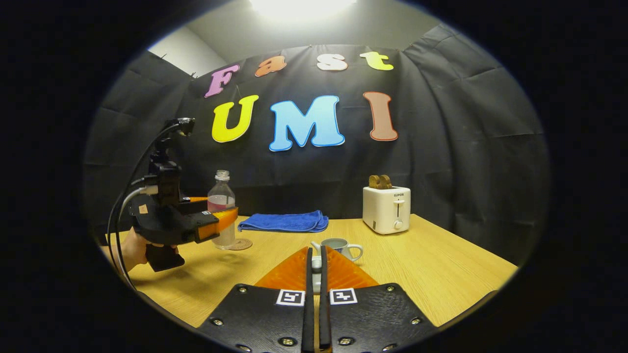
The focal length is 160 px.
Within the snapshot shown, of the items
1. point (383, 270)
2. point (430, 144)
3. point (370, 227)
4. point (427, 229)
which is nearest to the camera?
point (383, 270)

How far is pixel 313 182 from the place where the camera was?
0.677m

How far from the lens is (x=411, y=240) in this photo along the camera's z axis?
1.193 ft

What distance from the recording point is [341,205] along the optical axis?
2.196 feet

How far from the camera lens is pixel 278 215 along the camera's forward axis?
674mm

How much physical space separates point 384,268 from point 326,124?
0.658 metres

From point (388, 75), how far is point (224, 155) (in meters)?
1.080

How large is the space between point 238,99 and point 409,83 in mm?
1029

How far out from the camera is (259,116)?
70.3 centimetres

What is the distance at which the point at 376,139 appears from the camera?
663mm

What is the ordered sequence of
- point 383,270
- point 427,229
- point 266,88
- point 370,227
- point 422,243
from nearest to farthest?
point 383,270 < point 422,243 < point 427,229 < point 370,227 < point 266,88

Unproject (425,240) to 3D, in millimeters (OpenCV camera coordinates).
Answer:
(324, 199, 341)

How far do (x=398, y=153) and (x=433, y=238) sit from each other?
46.8cm

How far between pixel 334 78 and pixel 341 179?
64.0 centimetres

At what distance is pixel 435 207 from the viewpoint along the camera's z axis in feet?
1.835

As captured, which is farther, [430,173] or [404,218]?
[430,173]

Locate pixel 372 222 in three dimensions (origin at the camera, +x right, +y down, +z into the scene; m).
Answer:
(0.197, 0.161, 0.487)

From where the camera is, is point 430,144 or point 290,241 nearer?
point 290,241

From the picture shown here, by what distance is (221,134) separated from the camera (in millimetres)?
701

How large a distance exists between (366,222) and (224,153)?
0.766 metres

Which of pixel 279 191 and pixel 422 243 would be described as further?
pixel 279 191

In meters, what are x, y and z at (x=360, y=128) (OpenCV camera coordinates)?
(0.212, -0.274, 0.664)

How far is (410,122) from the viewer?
2.131 feet
